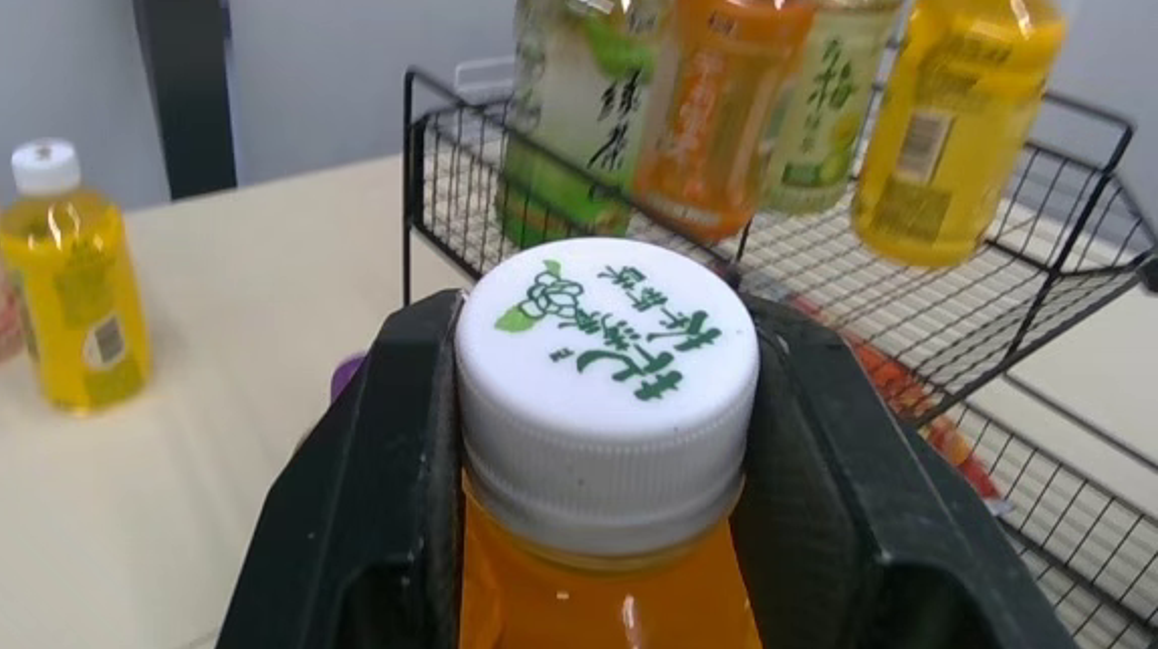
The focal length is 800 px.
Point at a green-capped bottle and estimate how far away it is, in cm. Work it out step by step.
Pixel: (590, 3)
Opposite edges: (517, 58), (652, 71)
Size in the image = sqrt((652 - 517)^2 + (71 - 58)^2) = 136 px
Real size: about 5.9 cm
Depth = focal length * real size / size in the image = 800 * 5.9 / 136 = 34.7 cm
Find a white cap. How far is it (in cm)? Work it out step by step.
Pixel: (608, 355)
Opposite edges: (460, 397), (753, 397)
Size in the image = 753 - 460 = 293 px
Real size: about 2.8 cm
Depth = focal length * real size / size in the image = 800 * 2.8 / 293 = 7.6 cm
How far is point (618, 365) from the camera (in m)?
0.077
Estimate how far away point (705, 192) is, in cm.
35.9
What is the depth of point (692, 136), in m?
0.347
